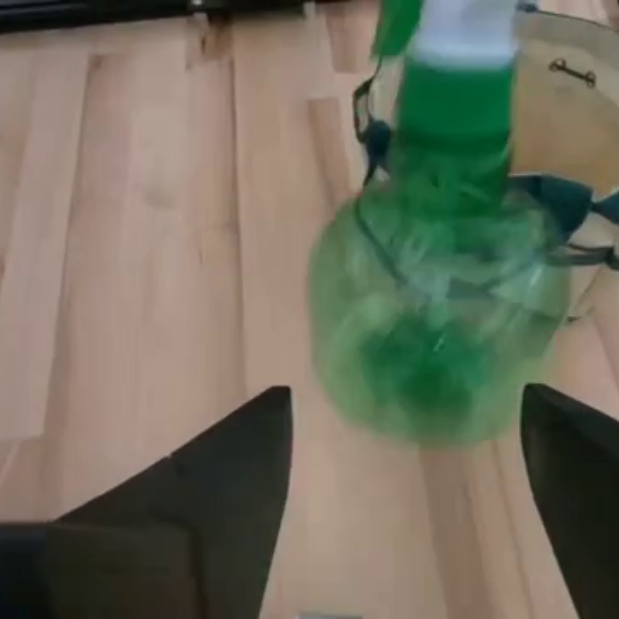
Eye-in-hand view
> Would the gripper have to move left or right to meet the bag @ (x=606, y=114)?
right
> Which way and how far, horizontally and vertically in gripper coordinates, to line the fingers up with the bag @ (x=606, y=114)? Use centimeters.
right by 15.0 cm; up by 5.0 cm
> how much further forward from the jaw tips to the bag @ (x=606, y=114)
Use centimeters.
28.6 cm
